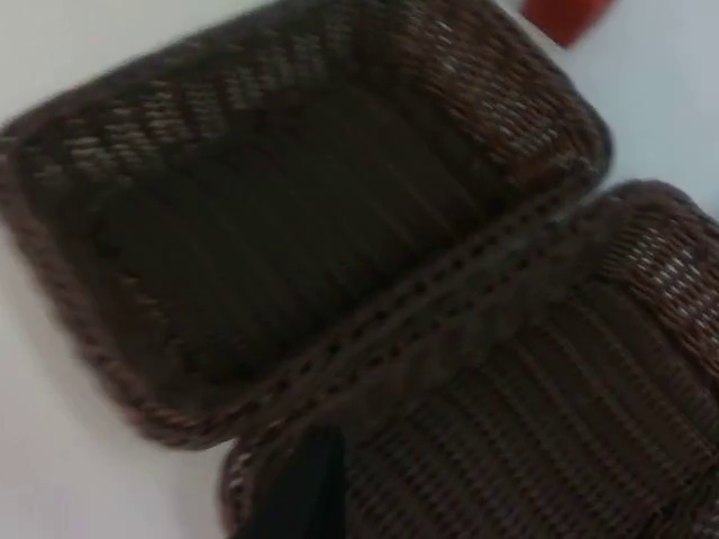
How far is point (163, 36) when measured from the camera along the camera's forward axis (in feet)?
1.485

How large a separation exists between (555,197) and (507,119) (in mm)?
78

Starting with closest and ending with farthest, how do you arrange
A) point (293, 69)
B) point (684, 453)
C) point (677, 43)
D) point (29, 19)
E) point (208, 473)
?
point (208, 473)
point (684, 453)
point (293, 69)
point (29, 19)
point (677, 43)

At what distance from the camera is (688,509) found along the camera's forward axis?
362mm

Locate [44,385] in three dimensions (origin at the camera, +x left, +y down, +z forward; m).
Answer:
(0.164, 0.053, 0.356)

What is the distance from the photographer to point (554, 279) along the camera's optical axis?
0.381 m

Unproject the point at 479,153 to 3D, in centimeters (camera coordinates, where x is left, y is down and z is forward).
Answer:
(-7.2, -8.1, 43.4)

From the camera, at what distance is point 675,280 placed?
39.4 cm

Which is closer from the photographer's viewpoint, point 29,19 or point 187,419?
point 187,419

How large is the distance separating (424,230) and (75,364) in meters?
0.205

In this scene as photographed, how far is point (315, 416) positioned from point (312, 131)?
0.621 ft

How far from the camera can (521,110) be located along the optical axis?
1.356 ft

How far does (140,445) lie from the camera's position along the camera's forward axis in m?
0.351

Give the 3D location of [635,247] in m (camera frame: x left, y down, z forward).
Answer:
(-0.155, -0.020, 0.395)

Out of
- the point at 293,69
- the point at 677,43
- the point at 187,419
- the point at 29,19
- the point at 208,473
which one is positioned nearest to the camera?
the point at 187,419

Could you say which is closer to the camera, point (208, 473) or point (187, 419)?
point (187, 419)

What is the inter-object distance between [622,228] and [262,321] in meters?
0.207

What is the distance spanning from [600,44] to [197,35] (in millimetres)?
296

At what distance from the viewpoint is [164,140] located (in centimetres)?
38.8

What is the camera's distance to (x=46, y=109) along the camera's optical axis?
0.342 meters

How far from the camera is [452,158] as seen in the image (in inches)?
16.92

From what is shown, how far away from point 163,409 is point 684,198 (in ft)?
0.959

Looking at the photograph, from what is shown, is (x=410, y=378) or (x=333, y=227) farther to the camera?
(x=333, y=227)
